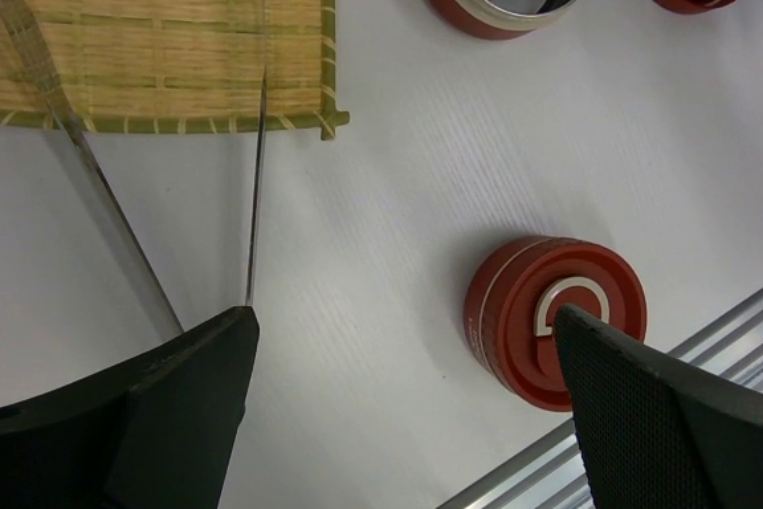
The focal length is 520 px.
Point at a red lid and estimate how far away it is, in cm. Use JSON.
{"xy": [537, 275], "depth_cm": 33.4}
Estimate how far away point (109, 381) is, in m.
0.092
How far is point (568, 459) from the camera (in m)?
0.428
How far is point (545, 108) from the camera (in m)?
0.382
